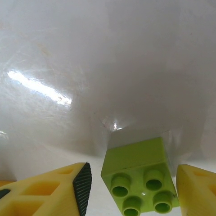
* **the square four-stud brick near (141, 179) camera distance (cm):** 8
